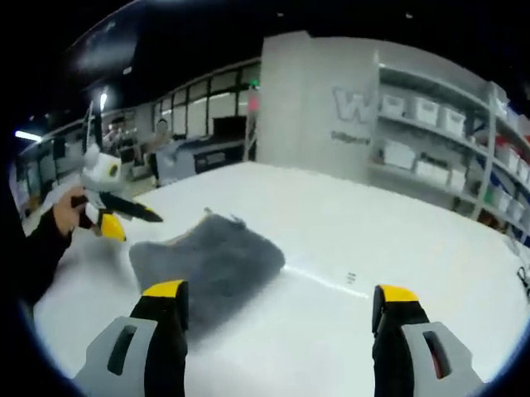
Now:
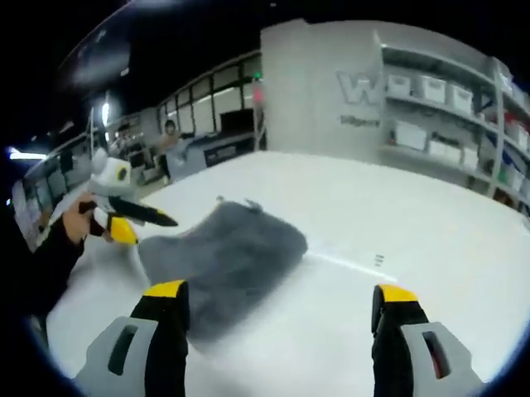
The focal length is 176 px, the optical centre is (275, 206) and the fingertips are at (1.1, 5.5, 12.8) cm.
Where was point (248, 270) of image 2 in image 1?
[231, 280]
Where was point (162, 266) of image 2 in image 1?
[152, 271]
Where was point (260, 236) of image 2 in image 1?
[243, 250]
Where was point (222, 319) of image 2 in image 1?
[204, 322]
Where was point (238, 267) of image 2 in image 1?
[222, 277]
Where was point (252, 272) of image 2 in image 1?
[234, 282]
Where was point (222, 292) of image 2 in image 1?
[205, 298]
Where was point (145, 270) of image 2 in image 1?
[135, 272]
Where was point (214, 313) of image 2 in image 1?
[197, 316]
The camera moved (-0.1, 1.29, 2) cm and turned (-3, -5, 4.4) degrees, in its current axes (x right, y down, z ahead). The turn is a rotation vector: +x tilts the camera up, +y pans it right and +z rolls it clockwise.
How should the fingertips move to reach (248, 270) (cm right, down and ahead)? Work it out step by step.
Same point in image 1: (231, 280)
Lens distortion: small
Without the rotation = (231, 280) rotated by (3, 5, -4.4) degrees = (253, 271)
Shift in x = 253 - 248 = 5 px, too small to triangulate
Depth by eye ≈ 17.9 cm
Right of the camera ≈ -2.8 cm
Down from the camera ≈ 6.9 cm
Offset = (right, down, depth) - fingertips = (-2.8, 6.9, 17.9) - (1.1, 5.5, 12.8) = (-3.9, 1.4, 5.1) cm
Is that point where the fingertips would close? no
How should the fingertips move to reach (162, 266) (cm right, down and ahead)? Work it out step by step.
Same point in image 1: (152, 271)
Lens distortion: too large to triangulate
Depth by eye ≈ 16.3 cm
Right of the camera ≈ -12.9 cm
Down from the camera ≈ 7.0 cm
Offset = (right, down, depth) - fingertips = (-12.9, 7.0, 16.3) - (1.1, 5.5, 12.8) = (-14.0, 1.5, 3.5) cm
Is that point where the fingertips would close? no
